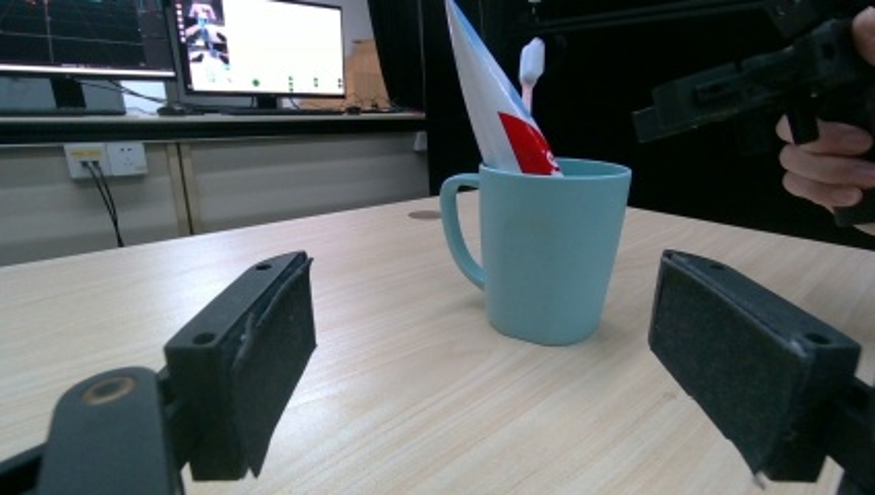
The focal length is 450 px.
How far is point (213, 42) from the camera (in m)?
1.518
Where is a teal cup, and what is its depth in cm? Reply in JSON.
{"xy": [552, 217], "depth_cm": 24.3}
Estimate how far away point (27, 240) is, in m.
1.094
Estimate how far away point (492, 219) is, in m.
0.247
